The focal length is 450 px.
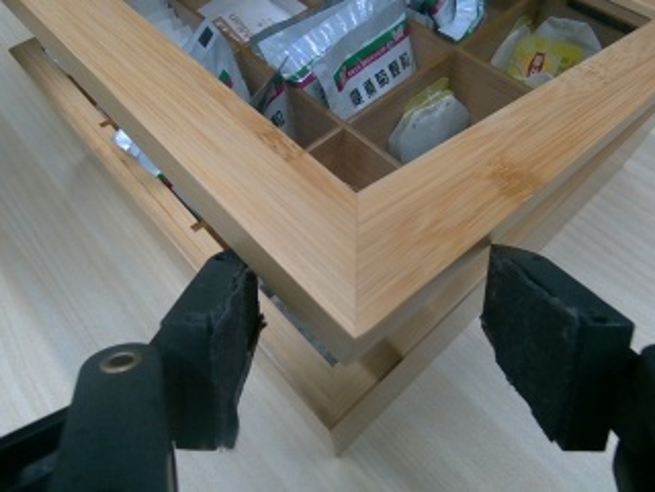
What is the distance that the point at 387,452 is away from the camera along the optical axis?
0.183 meters

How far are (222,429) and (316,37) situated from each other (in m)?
0.167

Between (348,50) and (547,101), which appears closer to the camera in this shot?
(547,101)

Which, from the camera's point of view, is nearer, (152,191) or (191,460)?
(152,191)

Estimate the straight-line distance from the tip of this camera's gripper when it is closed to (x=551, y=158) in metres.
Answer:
0.055

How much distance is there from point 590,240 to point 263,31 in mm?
194

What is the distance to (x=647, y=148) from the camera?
0.861 ft

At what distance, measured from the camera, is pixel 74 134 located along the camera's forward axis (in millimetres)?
283

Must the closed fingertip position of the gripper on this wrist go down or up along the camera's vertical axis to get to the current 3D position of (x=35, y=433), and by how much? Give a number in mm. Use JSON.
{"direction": "down", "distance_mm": 19}

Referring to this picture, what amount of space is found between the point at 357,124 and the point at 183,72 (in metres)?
0.077

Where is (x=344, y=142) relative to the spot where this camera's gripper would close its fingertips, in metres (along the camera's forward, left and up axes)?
(0.067, 0.003, 0.048)

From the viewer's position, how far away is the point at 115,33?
136 millimetres

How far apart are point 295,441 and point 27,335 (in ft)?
0.459

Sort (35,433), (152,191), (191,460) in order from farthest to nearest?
(191,460), (152,191), (35,433)

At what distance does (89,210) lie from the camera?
25.2 centimetres

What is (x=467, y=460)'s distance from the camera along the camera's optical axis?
0.181 metres

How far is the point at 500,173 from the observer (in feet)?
0.345

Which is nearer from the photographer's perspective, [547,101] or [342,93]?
[547,101]

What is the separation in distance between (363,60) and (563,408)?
166 mm

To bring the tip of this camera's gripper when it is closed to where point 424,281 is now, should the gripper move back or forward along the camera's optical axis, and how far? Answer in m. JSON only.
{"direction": "back", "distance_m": 0.028}

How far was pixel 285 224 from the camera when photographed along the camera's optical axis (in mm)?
89

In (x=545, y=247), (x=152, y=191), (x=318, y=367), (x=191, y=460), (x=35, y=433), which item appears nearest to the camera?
(x=35, y=433)

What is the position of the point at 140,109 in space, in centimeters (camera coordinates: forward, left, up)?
(10.7, 4.5, 3.3)

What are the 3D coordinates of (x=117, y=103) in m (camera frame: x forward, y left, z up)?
(0.113, 0.053, 0.036)

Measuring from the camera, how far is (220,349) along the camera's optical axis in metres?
0.072

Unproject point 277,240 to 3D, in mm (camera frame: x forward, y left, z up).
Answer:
(86, 10, 1)

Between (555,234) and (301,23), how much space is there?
164 mm
